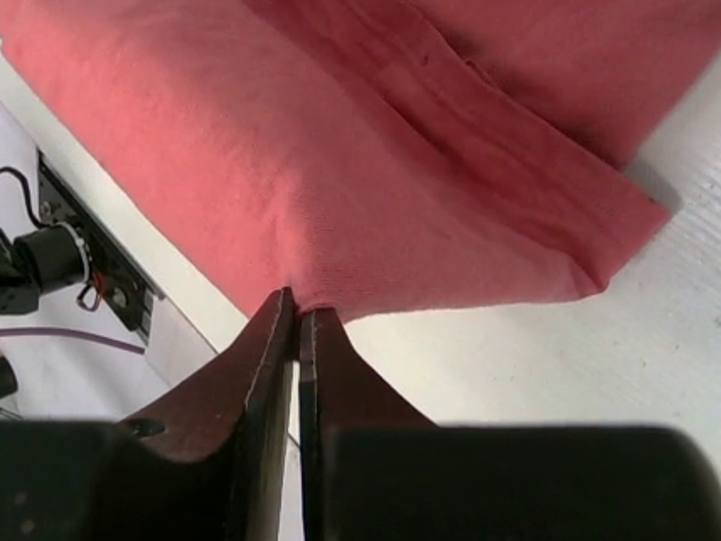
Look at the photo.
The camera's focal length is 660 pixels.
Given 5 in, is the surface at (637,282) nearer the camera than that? no
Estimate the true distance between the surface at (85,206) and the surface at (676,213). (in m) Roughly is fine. 0.55 m
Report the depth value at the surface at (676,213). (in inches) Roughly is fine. 10 in
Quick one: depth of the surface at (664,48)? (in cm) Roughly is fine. 23 cm
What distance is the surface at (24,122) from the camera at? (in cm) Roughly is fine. 68 cm
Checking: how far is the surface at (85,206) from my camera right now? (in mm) 638 mm
